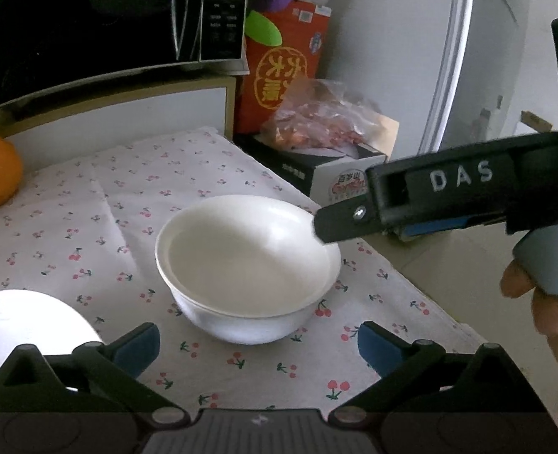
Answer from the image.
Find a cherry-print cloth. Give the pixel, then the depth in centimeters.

x=66, y=220, 27 centimetres

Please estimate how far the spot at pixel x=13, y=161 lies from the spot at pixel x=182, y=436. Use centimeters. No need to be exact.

Around 41 centimetres

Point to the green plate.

Can't see any green plate

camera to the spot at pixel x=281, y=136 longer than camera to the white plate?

Yes

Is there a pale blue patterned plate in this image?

No

